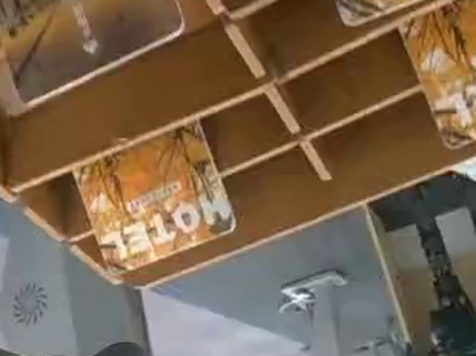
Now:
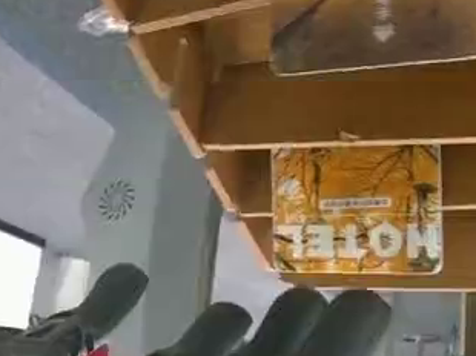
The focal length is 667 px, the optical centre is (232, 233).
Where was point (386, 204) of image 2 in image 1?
[177, 188]
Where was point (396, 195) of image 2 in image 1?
[182, 178]
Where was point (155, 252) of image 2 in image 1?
[82, 340]
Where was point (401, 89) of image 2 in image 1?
[149, 91]
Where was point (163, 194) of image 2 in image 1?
[73, 283]
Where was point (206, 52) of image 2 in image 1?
out of view
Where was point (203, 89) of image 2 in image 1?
out of view
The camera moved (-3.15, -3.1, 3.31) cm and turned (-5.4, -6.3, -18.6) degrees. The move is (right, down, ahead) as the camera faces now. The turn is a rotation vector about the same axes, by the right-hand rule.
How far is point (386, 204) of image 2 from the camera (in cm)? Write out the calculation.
Same point in image 1: (177, 188)
Lens distortion: small
Corrected for the turn = (177, 188) rotated by (5.4, 6.3, 18.6) degrees = (277, 122)
Disparity in x = 277 - 386 = -109 px
Pixels from centre = 277 - 232 = 45 px
Depth = (focal length * move right - pixels from centre * move ahead) / disparity = (667 * (-3.15) - 45 * 3.31) / (-109) = (-2101.05 - 148.95) / (-109) = -2250 / (-109) = 20.6 cm
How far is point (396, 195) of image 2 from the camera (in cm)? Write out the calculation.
Same point in image 1: (182, 178)
Lens distortion: small
Corrected for the turn = (182, 178) rotated by (5.4, 6.3, 18.6) degrees = (285, 114)
Disparity in x = 285 - 396 = -111 px
Pixels from centre = 285 - 232 = 53 px
Depth = (focal length * move right - pixels from centre * move ahead) / disparity = (667 * (-3.15) - 53 * 3.31) / (-111) = (-2101.05 - 175.43) / (-111) = -2276.48 / (-111) = 20.5 cm
